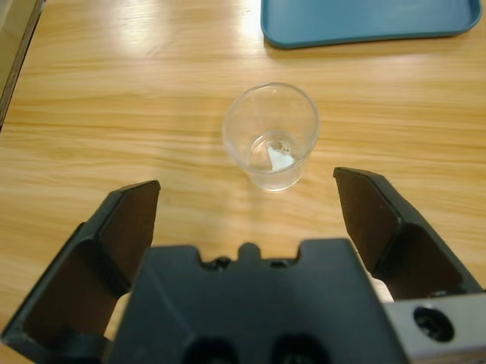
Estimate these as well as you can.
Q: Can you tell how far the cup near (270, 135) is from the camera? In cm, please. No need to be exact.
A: approximately 25 cm
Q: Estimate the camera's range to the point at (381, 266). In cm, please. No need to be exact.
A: approximately 8 cm
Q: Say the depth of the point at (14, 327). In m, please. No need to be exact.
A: approximately 0.05 m
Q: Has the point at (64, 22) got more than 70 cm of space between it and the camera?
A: no
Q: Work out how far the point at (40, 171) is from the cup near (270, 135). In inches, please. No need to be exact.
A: approximately 13 in
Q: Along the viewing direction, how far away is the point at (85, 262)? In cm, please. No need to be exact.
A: approximately 7 cm
